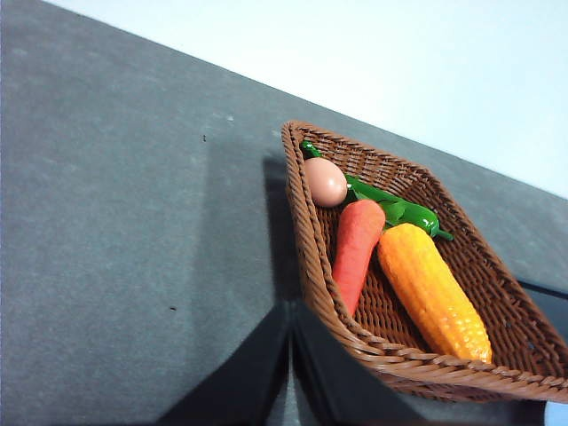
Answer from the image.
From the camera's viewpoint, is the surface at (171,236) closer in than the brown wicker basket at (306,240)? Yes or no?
no

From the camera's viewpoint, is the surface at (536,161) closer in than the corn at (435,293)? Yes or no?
no

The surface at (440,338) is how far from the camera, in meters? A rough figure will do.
0.28 meters

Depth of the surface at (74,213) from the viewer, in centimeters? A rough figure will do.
29 centimeters

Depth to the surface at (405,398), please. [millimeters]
283 millimeters

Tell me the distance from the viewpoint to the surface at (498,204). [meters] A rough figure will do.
0.71 meters

